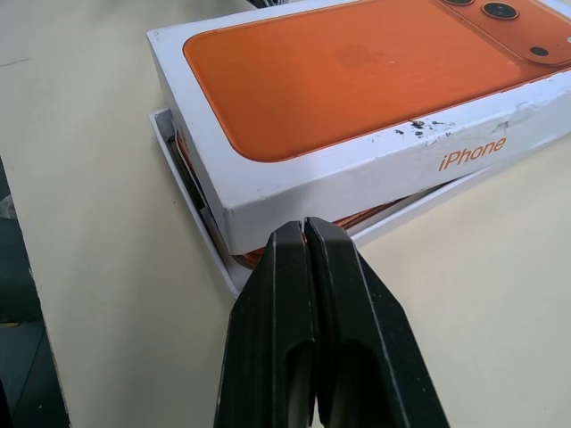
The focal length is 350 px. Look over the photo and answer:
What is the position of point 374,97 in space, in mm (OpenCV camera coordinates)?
(35, -43, 130)

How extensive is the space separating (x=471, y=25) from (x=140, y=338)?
0.198 m

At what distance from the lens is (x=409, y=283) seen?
0.494ft

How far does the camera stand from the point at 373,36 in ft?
0.498

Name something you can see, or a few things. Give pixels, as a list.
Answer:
- white box (198,203)

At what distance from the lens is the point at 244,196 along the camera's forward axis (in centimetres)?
10.3

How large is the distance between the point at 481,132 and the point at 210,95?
0.332 feet

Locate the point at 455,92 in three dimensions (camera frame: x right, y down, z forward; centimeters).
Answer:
(6.7, -4.6, 13.3)

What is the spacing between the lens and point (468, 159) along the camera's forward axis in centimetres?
14.0

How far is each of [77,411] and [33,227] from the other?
0.085m

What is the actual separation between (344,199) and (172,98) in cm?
7.3

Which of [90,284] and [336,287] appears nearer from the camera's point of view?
[336,287]

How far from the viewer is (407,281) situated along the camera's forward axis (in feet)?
0.495

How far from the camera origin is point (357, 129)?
12.0 cm

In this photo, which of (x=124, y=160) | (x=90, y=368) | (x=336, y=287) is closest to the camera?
(x=336, y=287)

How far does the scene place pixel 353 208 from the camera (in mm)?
129

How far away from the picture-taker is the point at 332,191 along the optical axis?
115 mm

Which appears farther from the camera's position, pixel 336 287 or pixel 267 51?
pixel 267 51
